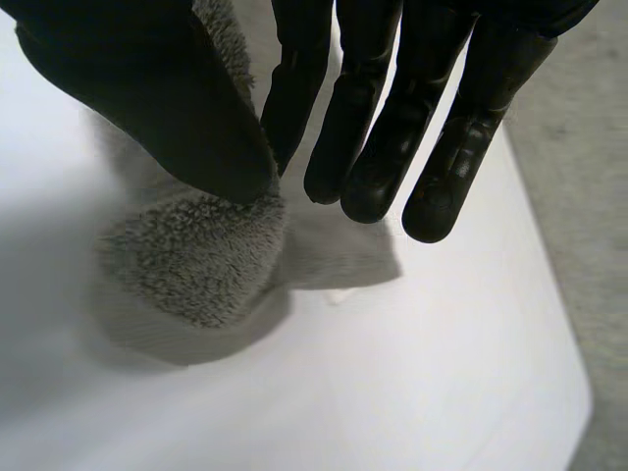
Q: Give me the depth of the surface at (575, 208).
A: 61.2 cm
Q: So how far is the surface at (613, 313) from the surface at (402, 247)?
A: 47.3 cm
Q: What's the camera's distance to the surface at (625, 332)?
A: 59.2 cm
